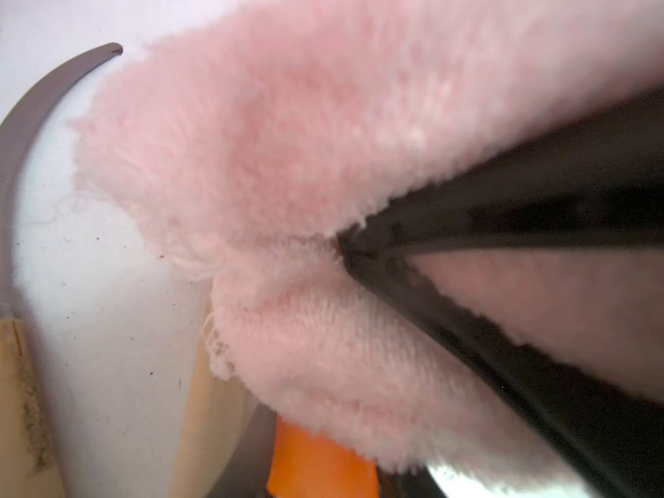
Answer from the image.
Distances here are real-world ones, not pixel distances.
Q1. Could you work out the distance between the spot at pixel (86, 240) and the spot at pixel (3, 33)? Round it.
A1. 15 centimeters

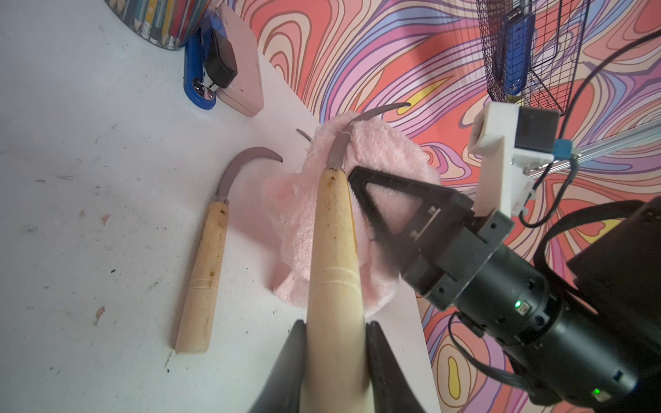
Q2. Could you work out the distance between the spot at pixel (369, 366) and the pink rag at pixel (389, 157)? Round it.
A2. 15 centimeters

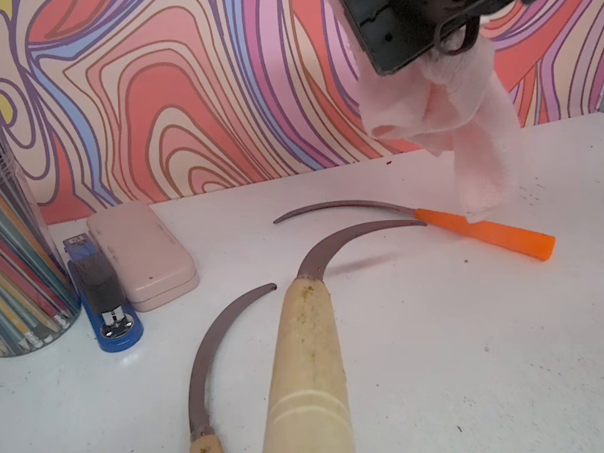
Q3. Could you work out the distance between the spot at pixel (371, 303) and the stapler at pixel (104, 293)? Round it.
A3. 23 centimeters

